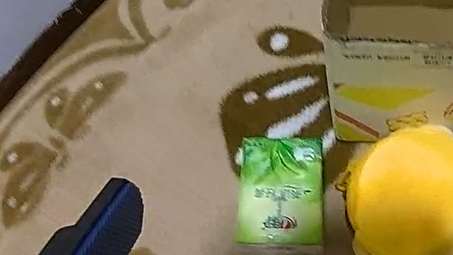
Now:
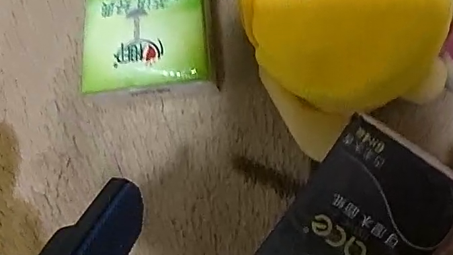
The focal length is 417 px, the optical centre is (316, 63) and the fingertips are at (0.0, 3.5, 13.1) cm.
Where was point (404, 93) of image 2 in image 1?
out of view
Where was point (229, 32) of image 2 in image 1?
[332, 216]
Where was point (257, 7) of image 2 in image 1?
[359, 204]
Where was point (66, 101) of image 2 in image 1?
[209, 244]
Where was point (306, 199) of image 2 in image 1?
out of view
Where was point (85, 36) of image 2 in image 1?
[239, 207]
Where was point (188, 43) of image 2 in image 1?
[312, 222]
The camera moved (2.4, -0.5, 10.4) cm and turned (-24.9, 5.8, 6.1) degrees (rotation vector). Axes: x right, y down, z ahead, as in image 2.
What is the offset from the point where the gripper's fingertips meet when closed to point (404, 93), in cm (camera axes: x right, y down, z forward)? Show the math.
In image 1: out of view, so can't triangulate
Depth by eye ~ 14.0 cm
Right of the camera = (x - centre x) * depth / focal length = (404 - 316) * 14.0 / 417 = 3.0 cm
Down from the camera = (y - centre y) * depth / focal length = (93 - 63) * 14.0 / 417 = 1.0 cm
From the fingertips = (right, down, depth) - fingertips = (3.0, 1.0, 14.0) - (0.0, 3.5, 13.1) = (3.0, -2.5, 0.9) cm
Between the fingers? no
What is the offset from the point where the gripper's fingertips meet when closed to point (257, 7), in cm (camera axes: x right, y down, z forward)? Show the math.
In image 1: (359, 204)
Lens distortion: too large to triangulate
Depth by eye ~ 14.0 cm
Right of the camera = (x - centre x) * depth / focal length = (257 - 316) * 14.0 / 417 = -2.0 cm
Down from the camera = (y - centre y) * depth / focal length = (7 - 63) * 14.0 / 417 = -1.9 cm
From the fingertips = (right, down, depth) - fingertips = (-2.0, -1.9, 14.0) - (0.0, 3.5, 13.1) = (-2.0, -5.4, 0.9) cm
Between the fingers? no
